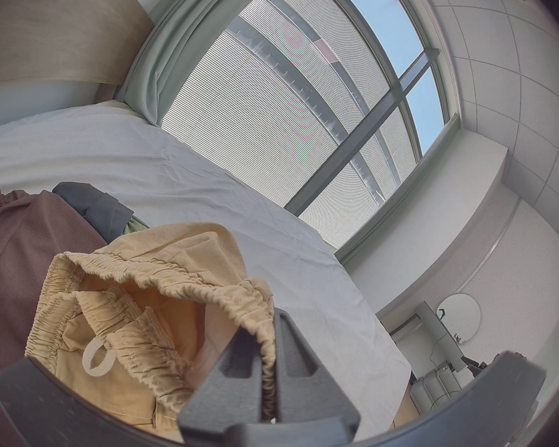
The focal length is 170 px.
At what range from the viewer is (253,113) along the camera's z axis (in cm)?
104.2

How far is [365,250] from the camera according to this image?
206.7 centimetres

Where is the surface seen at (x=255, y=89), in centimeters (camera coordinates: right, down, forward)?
(-13.8, -87.3, 94.2)

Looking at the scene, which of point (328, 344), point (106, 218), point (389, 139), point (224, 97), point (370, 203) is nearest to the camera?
point (106, 218)

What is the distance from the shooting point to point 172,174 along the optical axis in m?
0.528

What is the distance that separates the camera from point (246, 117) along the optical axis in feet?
3.403

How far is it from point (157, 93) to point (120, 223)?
906mm

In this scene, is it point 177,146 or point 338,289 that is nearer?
point 177,146

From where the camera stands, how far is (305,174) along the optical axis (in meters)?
1.544

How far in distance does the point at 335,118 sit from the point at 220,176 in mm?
1099

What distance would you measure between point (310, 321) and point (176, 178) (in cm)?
64.4

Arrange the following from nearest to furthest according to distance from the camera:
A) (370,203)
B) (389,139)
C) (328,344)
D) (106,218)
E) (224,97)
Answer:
(106,218) → (328,344) → (224,97) → (389,139) → (370,203)

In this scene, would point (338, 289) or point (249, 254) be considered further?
point (338, 289)

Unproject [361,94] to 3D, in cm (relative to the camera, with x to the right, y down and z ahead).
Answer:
(73.9, -112.6, 123.2)

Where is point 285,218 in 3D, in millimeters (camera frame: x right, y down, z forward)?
(44, -33, 1232)

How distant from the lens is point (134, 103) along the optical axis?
1.963ft

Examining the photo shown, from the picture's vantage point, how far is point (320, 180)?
1.519 metres

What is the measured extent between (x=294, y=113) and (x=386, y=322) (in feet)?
9.227

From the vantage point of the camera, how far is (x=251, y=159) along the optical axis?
1249mm

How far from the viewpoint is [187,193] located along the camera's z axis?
0.513 meters

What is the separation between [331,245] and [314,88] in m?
1.667

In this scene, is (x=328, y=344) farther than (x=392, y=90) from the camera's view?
No

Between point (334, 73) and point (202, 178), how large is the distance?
1.280 m
